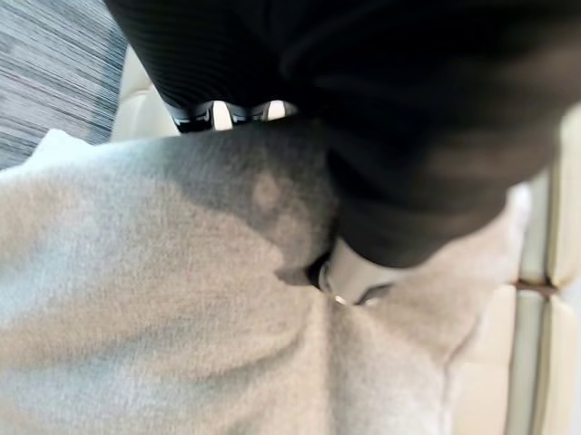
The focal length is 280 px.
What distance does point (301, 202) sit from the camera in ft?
0.334

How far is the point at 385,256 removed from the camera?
3.18 inches

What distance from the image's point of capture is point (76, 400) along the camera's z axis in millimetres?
97

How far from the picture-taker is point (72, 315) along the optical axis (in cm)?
9.1

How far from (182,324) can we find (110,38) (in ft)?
2.276

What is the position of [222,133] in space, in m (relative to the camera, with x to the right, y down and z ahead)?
(-0.026, -0.036, 0.100)

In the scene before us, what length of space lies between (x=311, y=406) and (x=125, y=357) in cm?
6.5

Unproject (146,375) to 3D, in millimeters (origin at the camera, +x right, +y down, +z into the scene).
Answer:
(-48, 46, 92)

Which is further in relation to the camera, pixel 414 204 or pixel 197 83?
pixel 197 83

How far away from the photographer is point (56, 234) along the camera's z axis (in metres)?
0.088

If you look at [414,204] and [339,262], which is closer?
[414,204]

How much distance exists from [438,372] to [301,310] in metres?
0.061

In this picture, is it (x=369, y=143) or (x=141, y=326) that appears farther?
(x=141, y=326)

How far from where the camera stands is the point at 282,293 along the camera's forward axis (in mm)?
103

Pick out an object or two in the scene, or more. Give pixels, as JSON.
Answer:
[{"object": "grey cloth", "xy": [181, 299]}]

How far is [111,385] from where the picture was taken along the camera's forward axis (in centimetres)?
9.4

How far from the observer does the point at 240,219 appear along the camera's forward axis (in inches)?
3.89

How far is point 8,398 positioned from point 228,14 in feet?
0.480
